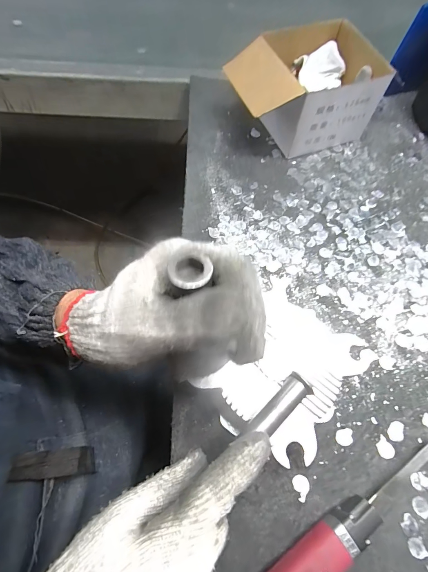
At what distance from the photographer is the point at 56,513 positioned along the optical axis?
30.0cm

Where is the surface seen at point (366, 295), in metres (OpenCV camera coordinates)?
(0.183, 0.011, 0.372)

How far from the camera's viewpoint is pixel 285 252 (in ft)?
1.292

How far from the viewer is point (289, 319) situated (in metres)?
0.310

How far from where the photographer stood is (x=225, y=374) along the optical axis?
0.279 m

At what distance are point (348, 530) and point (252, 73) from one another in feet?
1.694

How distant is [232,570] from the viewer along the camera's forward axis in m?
0.258

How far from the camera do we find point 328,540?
24.6 cm

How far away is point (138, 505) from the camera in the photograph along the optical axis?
8.15 inches

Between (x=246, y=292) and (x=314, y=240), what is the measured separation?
0.913ft

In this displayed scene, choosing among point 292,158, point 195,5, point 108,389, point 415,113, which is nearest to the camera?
point 108,389

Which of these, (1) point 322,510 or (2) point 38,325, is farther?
(1) point 322,510

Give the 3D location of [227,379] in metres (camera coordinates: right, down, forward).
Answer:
(0.012, 0.085, 0.279)

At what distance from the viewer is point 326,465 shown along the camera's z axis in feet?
0.958

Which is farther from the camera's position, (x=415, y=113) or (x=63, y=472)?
(x=415, y=113)

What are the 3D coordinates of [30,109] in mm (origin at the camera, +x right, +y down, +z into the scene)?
(-372, -359, 629)

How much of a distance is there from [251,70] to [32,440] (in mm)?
504

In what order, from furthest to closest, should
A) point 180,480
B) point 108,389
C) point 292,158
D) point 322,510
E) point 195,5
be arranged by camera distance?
point 195,5 → point 292,158 → point 108,389 → point 322,510 → point 180,480

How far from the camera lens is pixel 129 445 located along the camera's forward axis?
37.2 cm

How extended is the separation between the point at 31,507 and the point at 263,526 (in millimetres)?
200

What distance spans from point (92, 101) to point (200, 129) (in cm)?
25.9

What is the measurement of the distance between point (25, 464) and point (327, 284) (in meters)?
0.352

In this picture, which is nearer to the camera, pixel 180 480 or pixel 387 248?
pixel 180 480
